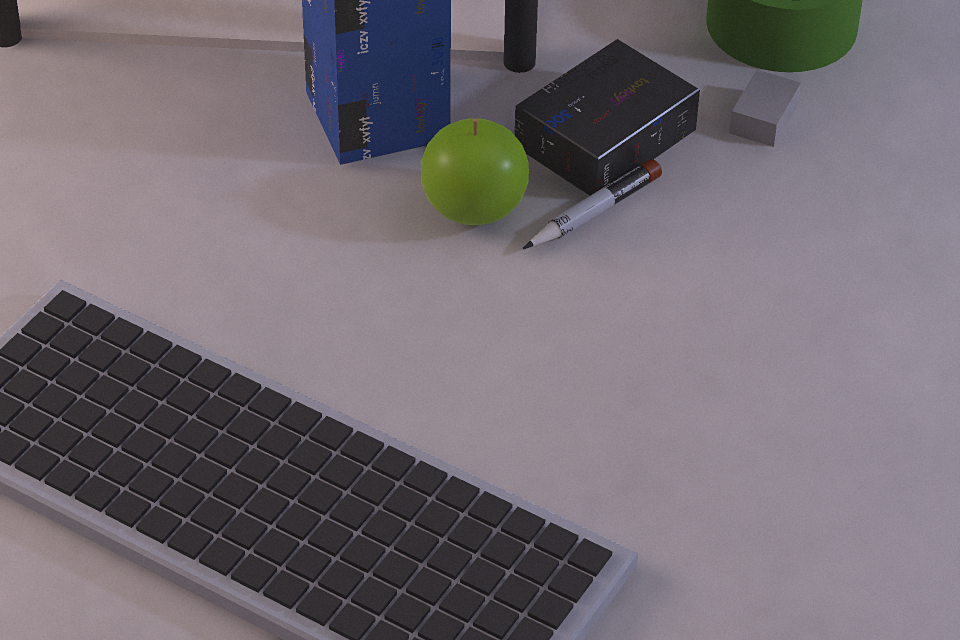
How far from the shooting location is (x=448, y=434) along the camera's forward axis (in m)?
1.287

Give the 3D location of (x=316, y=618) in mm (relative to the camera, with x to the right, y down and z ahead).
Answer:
(-78, 142, 1181)

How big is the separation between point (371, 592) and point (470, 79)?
0.406 m

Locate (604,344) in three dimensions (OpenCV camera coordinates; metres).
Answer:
(0.067, 0.013, 1.334)

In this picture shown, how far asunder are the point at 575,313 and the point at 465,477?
5.67 inches

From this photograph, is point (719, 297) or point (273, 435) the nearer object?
point (273, 435)

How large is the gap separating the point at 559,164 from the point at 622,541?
10.68 inches

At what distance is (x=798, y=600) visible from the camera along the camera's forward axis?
47.81 inches

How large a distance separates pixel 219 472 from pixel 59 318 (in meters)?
0.144

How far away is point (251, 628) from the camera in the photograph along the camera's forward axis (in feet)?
3.930

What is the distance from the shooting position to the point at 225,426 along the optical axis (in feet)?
4.167

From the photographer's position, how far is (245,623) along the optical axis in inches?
47.24

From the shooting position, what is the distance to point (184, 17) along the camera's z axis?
4.964ft

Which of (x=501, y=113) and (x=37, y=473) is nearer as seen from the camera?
(x=37, y=473)

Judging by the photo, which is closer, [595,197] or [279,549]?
[279,549]

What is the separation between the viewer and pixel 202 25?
59.37 inches

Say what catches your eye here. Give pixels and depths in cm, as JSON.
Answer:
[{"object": "block", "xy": [765, 108], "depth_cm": 144.6}, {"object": "marker", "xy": [598, 202], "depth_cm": 139.8}]

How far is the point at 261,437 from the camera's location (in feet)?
4.152
